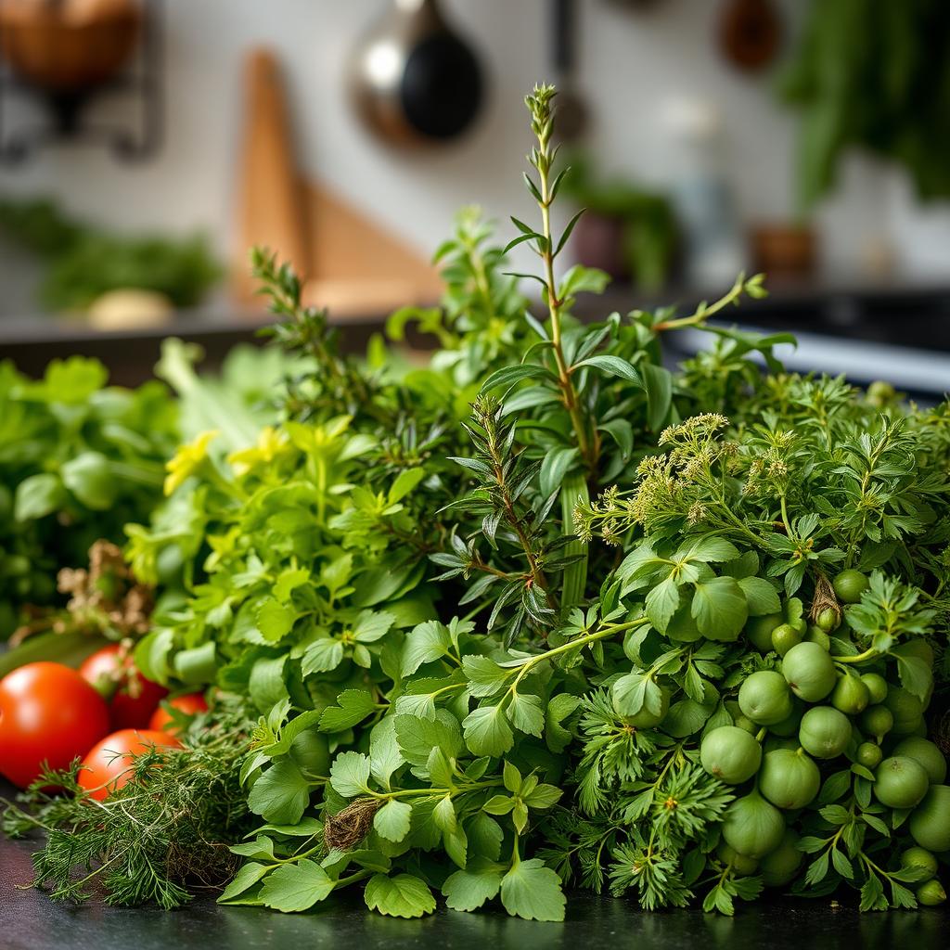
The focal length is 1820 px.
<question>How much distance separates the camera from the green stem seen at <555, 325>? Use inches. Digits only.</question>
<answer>32.7</answer>
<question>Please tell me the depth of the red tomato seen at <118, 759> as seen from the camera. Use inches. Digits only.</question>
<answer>36.5</answer>
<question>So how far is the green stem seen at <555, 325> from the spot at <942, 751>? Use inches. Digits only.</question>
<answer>10.0</answer>
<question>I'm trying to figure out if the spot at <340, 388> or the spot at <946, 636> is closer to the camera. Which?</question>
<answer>spot at <946, 636></answer>
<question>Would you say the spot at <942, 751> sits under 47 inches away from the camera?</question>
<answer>yes</answer>
